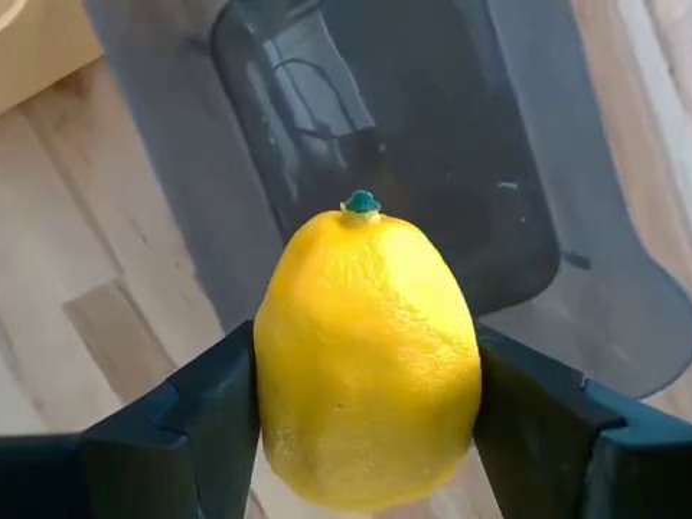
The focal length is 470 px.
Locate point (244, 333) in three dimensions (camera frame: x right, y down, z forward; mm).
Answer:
(-21, 15, 94)

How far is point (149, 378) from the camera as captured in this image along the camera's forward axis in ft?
0.814

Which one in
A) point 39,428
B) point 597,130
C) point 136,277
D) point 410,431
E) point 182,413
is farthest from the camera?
point 39,428

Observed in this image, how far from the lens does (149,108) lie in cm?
22.0

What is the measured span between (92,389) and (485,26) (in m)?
0.268

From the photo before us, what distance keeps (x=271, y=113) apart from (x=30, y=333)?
7.03 inches

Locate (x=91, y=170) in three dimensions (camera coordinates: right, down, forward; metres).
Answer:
(-0.127, -0.044, 0.227)

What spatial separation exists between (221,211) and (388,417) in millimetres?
168

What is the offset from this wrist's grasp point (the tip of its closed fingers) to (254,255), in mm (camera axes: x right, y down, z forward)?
(-51, -21, 121)

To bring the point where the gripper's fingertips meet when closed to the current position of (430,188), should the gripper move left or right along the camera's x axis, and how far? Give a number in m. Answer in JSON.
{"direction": "right", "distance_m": 0.033}

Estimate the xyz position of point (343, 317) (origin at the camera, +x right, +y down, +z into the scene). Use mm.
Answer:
(0, 10, 82)

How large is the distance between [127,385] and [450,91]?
22.2 cm

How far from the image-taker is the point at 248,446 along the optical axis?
0.274 feet

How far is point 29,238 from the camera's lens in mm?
237

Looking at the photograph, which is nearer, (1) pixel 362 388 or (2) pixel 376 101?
(1) pixel 362 388

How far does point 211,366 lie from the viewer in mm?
78

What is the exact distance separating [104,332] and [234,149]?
121 mm

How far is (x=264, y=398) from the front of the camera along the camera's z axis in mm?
88

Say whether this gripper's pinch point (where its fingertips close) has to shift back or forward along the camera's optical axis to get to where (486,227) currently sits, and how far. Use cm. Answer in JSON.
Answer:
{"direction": "forward", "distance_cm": 11.1}

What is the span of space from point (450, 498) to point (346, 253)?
0.705ft

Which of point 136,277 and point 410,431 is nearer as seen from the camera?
point 410,431

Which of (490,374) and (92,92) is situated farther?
(92,92)

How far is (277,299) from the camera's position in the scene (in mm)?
88

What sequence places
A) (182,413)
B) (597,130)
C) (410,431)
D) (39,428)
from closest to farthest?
1. (182,413)
2. (410,431)
3. (597,130)
4. (39,428)

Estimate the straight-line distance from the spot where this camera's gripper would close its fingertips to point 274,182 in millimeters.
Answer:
132

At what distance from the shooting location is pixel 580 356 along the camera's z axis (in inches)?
9.03

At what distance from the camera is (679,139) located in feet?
0.679
